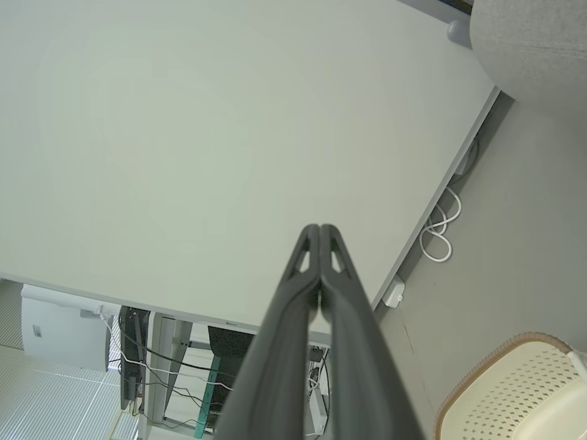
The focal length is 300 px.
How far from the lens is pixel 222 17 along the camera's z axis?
0.572m

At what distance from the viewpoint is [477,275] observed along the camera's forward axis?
638 millimetres

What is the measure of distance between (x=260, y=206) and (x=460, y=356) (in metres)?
0.587

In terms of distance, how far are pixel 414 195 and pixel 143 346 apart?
1.160m

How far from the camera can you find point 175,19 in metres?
0.575

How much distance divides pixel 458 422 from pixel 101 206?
89.2 centimetres

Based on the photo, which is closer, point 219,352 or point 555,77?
point 555,77

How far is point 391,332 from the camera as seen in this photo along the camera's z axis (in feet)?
3.068

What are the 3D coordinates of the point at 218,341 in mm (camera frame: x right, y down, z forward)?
(-440, 720, 1802)

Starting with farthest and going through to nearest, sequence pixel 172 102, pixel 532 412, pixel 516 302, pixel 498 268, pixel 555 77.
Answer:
pixel 172 102 → pixel 498 268 → pixel 516 302 → pixel 532 412 → pixel 555 77

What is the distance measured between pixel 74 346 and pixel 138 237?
944 millimetres

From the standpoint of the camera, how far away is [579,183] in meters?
0.456

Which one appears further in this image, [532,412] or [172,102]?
[172,102]

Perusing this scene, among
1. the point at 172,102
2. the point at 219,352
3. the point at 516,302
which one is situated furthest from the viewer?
the point at 219,352

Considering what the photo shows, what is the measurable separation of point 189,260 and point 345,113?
1.893 ft

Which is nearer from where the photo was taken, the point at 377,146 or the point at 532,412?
the point at 532,412

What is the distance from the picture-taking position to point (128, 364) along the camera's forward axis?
1.296 m

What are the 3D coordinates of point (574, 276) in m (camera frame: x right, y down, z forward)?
(0.456, 0.093, 0.432)

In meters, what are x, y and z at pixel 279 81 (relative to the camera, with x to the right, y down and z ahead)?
(-0.030, -0.290, 0.628)

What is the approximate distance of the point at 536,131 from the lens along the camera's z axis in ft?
1.865

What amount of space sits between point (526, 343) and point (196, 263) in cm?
77.4

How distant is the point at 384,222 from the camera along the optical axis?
2.609 ft

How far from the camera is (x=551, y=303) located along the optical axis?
45.9 centimetres
